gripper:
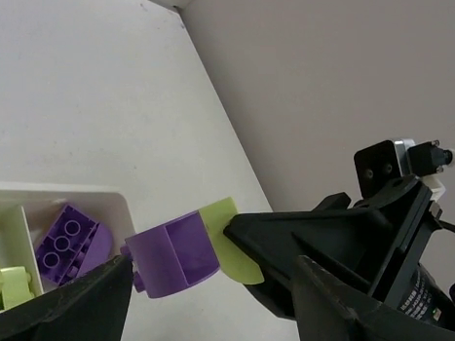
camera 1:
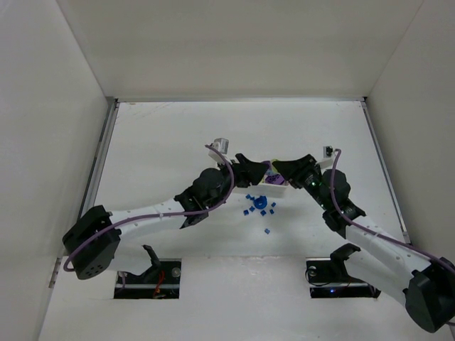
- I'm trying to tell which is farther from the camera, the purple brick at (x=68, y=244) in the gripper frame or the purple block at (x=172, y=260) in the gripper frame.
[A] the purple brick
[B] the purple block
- [A]
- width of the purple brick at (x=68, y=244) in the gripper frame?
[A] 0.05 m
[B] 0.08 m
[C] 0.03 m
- [C]
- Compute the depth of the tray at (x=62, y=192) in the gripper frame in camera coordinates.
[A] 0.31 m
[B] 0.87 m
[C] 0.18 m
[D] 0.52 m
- [A]
